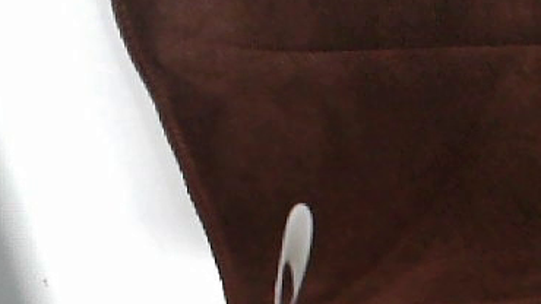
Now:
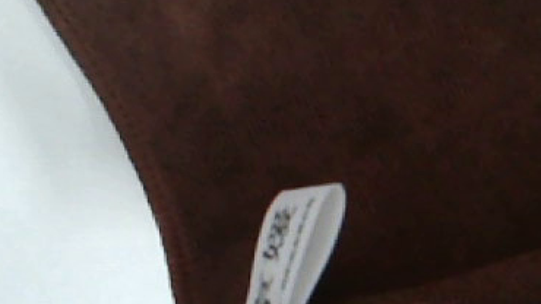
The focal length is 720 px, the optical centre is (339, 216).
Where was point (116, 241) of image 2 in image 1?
out of view
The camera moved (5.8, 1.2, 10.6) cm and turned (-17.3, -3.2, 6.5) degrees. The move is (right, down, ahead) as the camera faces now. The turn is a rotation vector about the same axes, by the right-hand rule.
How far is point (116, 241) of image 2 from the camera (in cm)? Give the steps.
Same point in image 1: out of view, so can't triangulate
Estimated depth: about 17.8 cm
